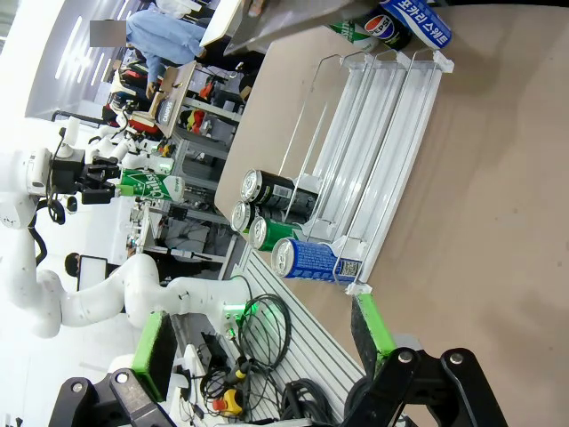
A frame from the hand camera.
The rack @ 373,152 — depth? Answer: 50.3 centimetres.
The point at 256,333 closer than 150 centimetres to the lens? Answer: Yes.
Work out how far the point at 69,77 is from the camera's viewpoint. Answer: 377.1 centimetres.
